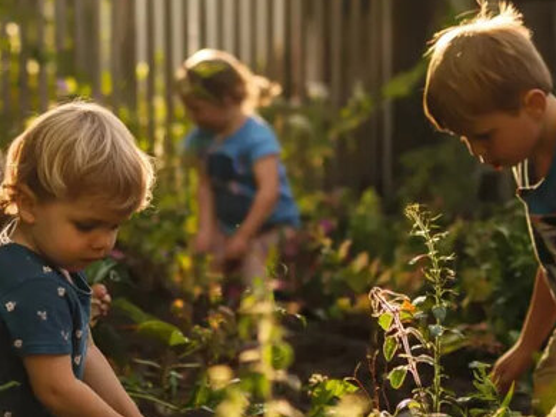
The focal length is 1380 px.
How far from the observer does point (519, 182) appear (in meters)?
3.81

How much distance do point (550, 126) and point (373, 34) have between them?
5701 mm

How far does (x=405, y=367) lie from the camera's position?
278cm

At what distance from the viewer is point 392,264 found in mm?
6332

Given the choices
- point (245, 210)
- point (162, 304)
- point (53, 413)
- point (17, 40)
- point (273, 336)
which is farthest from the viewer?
point (17, 40)

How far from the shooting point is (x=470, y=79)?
350cm

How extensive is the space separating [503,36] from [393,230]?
338 centimetres

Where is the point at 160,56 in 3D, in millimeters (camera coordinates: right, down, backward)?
(-790, -1026, -9328)

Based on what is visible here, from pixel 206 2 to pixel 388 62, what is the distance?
1276 millimetres

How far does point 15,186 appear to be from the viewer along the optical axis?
289cm

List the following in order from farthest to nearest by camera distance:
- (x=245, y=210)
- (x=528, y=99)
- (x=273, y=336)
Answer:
1. (x=245, y=210)
2. (x=528, y=99)
3. (x=273, y=336)

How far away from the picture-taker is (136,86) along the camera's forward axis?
857 centimetres

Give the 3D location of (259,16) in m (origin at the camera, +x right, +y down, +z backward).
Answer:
(-0.13, -1.32, -9.51)

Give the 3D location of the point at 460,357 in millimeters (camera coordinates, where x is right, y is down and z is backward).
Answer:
(628, 513, -4741)

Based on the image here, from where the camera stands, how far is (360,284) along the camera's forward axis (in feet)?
18.7

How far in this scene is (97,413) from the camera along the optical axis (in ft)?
8.95

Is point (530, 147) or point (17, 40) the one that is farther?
point (17, 40)

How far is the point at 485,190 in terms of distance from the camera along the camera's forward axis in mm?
7732

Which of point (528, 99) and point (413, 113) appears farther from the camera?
point (413, 113)

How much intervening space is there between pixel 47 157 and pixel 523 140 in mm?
1335

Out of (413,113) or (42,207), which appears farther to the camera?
(413,113)

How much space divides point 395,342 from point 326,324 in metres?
2.71

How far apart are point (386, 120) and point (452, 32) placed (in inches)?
212
